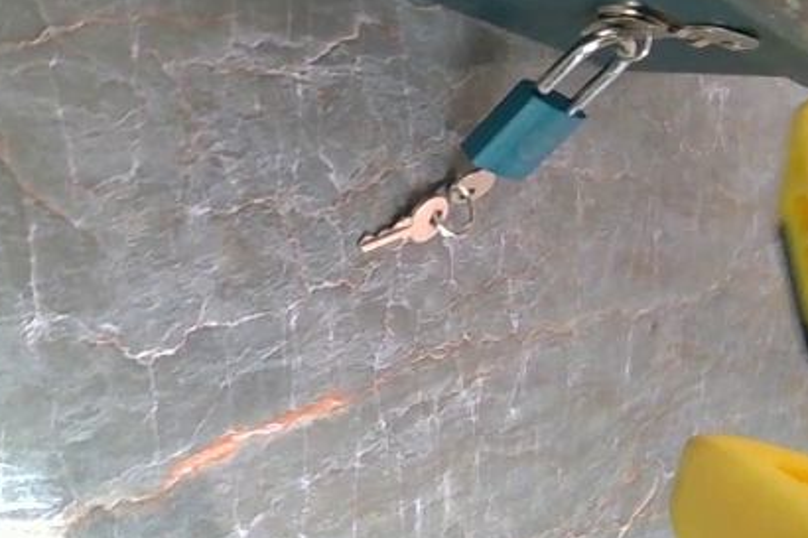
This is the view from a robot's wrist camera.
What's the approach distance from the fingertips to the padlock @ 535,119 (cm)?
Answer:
11.4 centimetres in the pointing direction.
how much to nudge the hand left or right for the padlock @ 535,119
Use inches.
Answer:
Approximately 2.1 inches to the right.
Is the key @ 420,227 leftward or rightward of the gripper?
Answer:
That's right.
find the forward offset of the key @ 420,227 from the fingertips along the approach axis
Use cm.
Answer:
11.5 centimetres along the approach axis.
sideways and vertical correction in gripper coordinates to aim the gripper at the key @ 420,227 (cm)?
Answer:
Move the gripper 2.8 centimetres to the right and 3.0 centimetres down.
